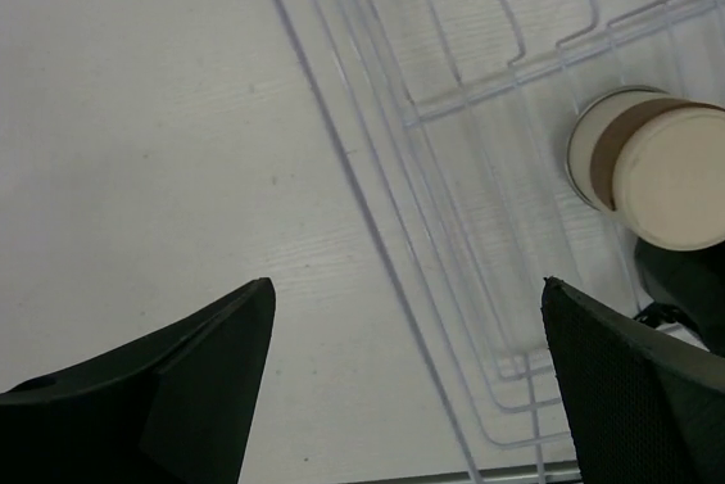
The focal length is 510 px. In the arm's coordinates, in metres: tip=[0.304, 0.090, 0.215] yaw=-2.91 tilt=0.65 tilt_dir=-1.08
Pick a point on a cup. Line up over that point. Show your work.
Cup: at (674, 166)
Going straight down, the gripper lands at: (466, 172)
Offset right in the image ≈ 0.101 m
Offset up in the image ≈ 0.021 m
Image right, in the arm's axes = (cos(yaw), sin(yaw)) = (cos(-2.91), sin(-2.91)) = (-0.973, -0.230)
Image up, in the arm's axes = (-sin(yaw), cos(yaw)) = (0.230, -0.973)
Move = offset right × image right + offset up × image up = 0.101 × (-0.973, -0.230) + 0.021 × (0.230, -0.973) = (-0.093, -0.044) m
Goal = tip + move = (0.304, 0.090) + (-0.093, -0.044) = (0.211, 0.046) m
Length of the move = √((-0.093)² + (-0.044)²) = 0.103 m
Lined up already (within 0.02 m)? 0.103 ≥ 0.02, so no
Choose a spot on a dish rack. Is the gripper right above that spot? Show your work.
Dish rack: at (457, 30)
Going straight down, the gripper lands at: (466, 172)
Offset right in the image ≈ -0.007 m
Offset up in the image ≈ 0.091 m
Image right, in the arm's axes = (cos(yaw), sin(yaw)) = (cos(-2.91), sin(-2.91)) = (-0.973, -0.230)
Image up, in the arm's axes = (-sin(yaw), cos(yaw)) = (0.230, -0.973)
Move = offset right × image right + offset up × image up = -0.007 × (-0.973, -0.230) + 0.091 × (0.230, -0.973) = (0.028, -0.087) m
Goal = tip + move = (0.304, 0.090) + (0.028, -0.087) = (0.332, 0.003) m
Length of the move = √(0.028² + (-0.087)²) = 0.091 m
Lined up (within 0.02 m)? 0.091 ≥ 0.02, so no
